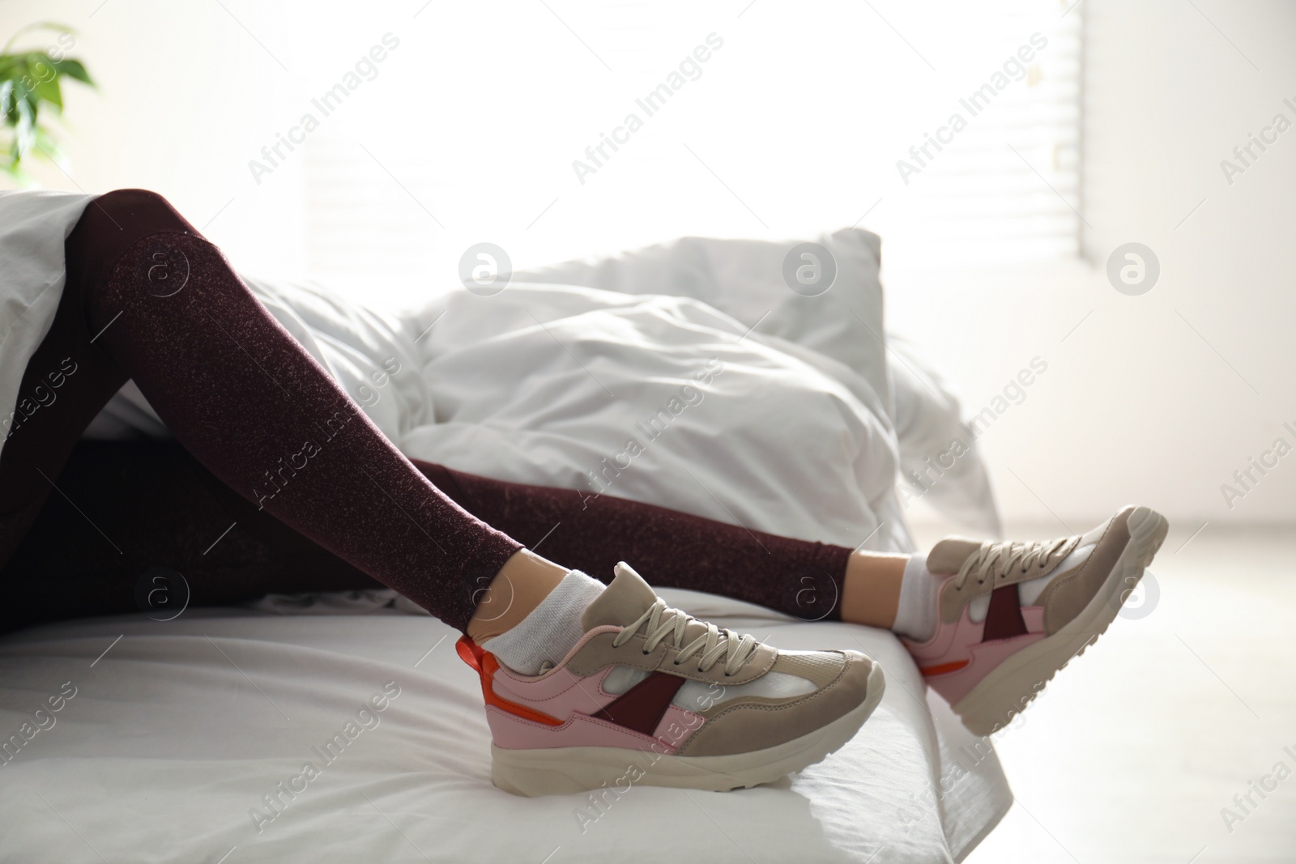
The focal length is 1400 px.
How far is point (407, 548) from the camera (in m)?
0.961
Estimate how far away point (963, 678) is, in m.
1.195
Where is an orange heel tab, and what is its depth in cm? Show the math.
Location: (488, 679)
Edge pixels: (457, 643), (544, 725)
Span in the image = √((544 − 457)² + (725 − 643)²) = 120 px
True span ≈ 8.2 cm
Depth = focal length × true span ÷ span in the image = 1400 × 8.2 ÷ 120 = 95.7 cm
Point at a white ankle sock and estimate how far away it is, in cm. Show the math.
Location: (547, 627)
Edge pixels: (505, 665), (596, 579)
Span in the image = √((596 − 505)² + (665 − 579)²) = 125 px
True span ≈ 8.5 cm
Depth = focal length × true span ÷ span in the image = 1400 × 8.5 ÷ 125 = 95.2 cm
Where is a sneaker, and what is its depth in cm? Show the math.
Location: (667, 704)
Edge pixels: (488, 712), (880, 695)
Span in the image = √((880 − 488)² + (712 − 695)²) = 392 px
True span ≈ 26.1 cm
Depth = focal length × true span ÷ span in the image = 1400 × 26.1 ÷ 392 = 93.2 cm
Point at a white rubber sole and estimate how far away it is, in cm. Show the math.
Location: (671, 767)
Edge pixels: (496, 783), (880, 701)
Span in the image = √((880 − 496)² + (783 − 701)²) = 393 px
True span ≈ 25.6 cm
Depth = focal length × true span ÷ span in the image = 1400 × 25.6 ÷ 393 = 91.2 cm
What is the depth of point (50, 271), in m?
1.003
